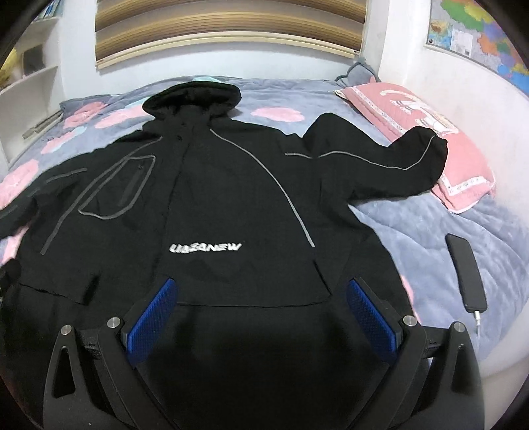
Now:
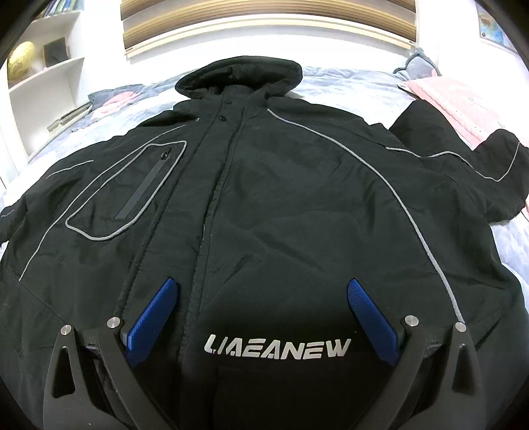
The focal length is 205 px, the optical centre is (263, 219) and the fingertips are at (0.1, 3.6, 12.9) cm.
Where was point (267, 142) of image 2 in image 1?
[208, 157]
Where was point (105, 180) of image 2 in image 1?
[101, 183]
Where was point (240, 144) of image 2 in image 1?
[190, 158]
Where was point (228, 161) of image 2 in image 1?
[182, 171]
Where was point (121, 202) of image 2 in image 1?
[117, 196]
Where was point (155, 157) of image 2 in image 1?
[135, 167]
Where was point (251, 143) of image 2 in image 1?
[197, 158]
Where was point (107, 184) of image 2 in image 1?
[103, 186]
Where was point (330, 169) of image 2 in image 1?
[247, 176]
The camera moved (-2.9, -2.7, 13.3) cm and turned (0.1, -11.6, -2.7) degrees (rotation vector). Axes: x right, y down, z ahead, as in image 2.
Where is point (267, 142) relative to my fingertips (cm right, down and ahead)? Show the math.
Same point in image 1: (208, 157)
Lens distortion: too large to triangulate
Estimated depth ≈ 22.0 cm
Right of the camera ≈ 0.4 cm
Down from the camera ≈ -8.7 cm
From the fingertips = (right, down, depth) - fingertips = (0.4, -8.7, 22.0) - (0.1, 3.6, 12.9) = (0.3, -12.3, 9.1) cm
If I closed now, would that point be between the fingertips? no
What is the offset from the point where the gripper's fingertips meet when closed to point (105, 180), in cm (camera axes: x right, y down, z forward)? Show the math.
Same point in image 1: (101, 183)
Lens distortion: too large to triangulate
Estimated depth ≈ 19.6 cm
Right of the camera ≈ -19.9 cm
Down from the camera ≈ -4.9 cm
From the fingertips = (right, down, depth) - fingertips = (-19.9, -4.9, 19.6) - (0.1, 3.6, 12.9) = (-20.0, -8.5, 6.7) cm
If I closed now, would that point be between the fingertips? no
